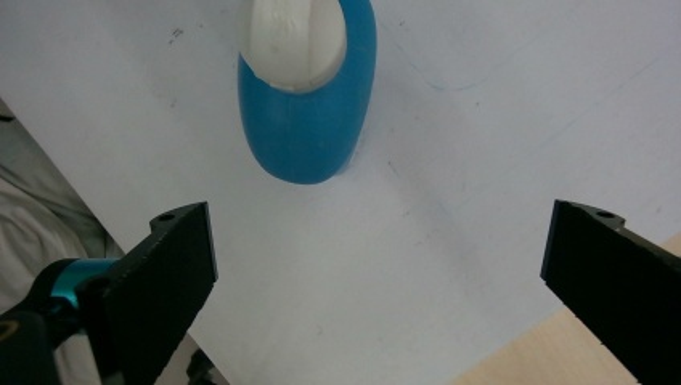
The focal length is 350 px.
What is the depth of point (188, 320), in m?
0.085
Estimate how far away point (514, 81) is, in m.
0.281
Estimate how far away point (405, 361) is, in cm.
31.0
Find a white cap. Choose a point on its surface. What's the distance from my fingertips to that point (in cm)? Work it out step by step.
Where the fingertips would meet: pixel (367, 212), depth ≈ 11.2 cm
White cap: pixel (291, 29), depth ≈ 9.4 cm
Forward = object depth - fingertip depth = 9.4 - 11.2 = -1.8 cm
Right of the fingertips ≈ -2.2 cm
Down from the fingertips ≈ -5.1 cm
Distance = sqrt(forward^2 + right^2 + down^2) = sqrt((-1.8)^2 + (-2.2)^2 + (-5.1)^2) = 5.8 cm
